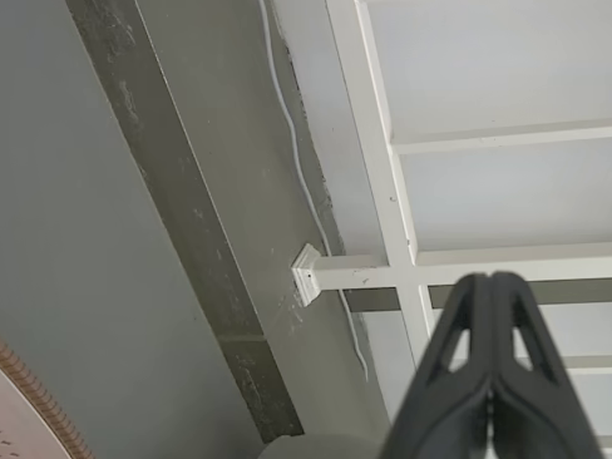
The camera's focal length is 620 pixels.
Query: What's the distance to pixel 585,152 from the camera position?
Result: 0.954 m
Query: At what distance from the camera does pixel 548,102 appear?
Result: 0.938 m
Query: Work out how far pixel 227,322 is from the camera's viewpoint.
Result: 0.863 m
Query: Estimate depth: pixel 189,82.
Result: 0.749 m
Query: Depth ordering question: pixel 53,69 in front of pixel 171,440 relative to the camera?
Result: yes
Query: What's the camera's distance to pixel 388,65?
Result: 0.994 m
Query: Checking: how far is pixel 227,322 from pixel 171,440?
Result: 0.161 m
